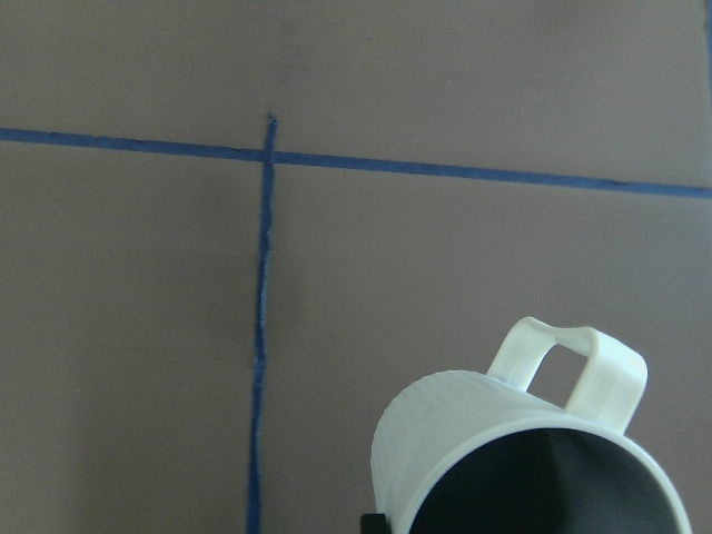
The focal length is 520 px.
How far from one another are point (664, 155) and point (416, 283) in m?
0.252

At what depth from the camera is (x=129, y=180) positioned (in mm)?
398

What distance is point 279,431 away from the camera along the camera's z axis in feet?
1.280

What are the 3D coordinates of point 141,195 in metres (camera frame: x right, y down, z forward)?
(-0.165, -0.058, 0.398)

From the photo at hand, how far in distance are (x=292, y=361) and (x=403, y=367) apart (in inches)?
3.42

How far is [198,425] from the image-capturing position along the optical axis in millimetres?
384

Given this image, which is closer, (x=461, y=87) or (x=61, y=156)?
(x=61, y=156)

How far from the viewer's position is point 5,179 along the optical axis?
15.27 inches

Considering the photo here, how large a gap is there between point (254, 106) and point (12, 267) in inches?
8.59

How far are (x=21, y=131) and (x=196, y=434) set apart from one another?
26.5cm

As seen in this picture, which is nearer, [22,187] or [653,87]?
[22,187]

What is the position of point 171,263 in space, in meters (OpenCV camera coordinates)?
(-0.141, -0.005, 0.395)

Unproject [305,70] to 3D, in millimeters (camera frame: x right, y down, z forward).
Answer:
(-42, -164, 425)

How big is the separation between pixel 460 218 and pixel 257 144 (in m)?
0.174

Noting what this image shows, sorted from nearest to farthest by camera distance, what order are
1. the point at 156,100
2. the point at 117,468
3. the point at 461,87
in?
the point at 117,468 → the point at 156,100 → the point at 461,87

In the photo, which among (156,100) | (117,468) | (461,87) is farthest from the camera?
(461,87)

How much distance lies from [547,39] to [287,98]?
235mm

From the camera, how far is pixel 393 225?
0.419 meters

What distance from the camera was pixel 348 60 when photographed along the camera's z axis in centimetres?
43.0

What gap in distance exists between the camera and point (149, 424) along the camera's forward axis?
0.380 m

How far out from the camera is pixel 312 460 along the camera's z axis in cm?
39.0

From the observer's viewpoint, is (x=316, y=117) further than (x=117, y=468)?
Yes

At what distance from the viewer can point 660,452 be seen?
42.2 centimetres
